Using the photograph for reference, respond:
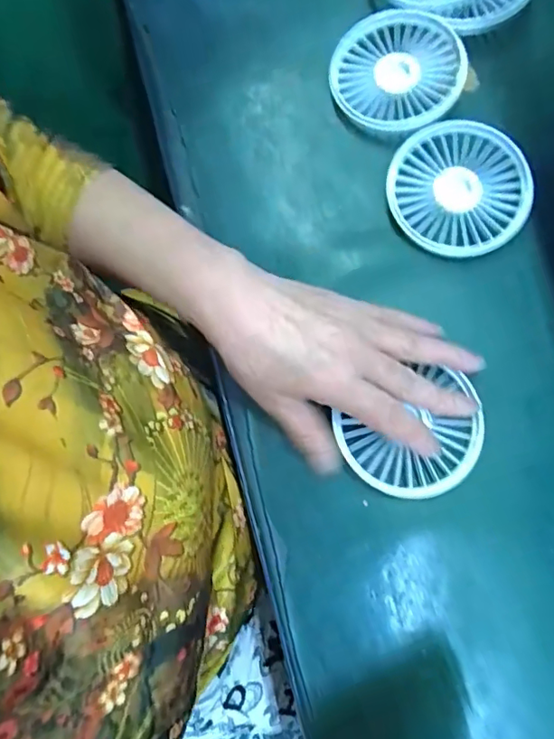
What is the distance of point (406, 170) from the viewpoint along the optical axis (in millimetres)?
343

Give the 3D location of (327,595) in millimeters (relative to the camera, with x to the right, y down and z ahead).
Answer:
(29, 131, 307)

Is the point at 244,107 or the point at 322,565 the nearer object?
the point at 322,565

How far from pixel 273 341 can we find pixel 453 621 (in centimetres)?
19.4

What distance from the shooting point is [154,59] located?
383mm

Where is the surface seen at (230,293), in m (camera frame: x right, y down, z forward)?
(-0.026, -0.042, 0.285)

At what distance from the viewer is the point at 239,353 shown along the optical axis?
0.916 feet

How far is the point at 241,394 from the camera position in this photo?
328 mm

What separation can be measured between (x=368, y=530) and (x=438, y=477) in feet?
0.172

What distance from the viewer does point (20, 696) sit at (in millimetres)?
183

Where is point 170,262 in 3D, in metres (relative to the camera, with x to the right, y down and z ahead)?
(-0.059, -0.060, 0.289)

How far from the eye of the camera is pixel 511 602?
30.7 cm

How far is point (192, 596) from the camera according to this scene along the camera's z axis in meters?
0.249

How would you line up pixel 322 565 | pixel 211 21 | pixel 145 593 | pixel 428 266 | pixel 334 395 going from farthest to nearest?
1. pixel 211 21
2. pixel 428 266
3. pixel 322 565
4. pixel 334 395
5. pixel 145 593

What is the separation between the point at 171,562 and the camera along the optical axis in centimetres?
23.7

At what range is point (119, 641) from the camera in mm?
214

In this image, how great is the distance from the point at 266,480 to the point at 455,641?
141 mm

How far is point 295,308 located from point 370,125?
0.159m

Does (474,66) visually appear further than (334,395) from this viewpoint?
Yes

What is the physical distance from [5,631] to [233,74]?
368 mm

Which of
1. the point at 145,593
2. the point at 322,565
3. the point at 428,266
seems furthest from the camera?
the point at 428,266

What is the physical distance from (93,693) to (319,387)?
165 millimetres
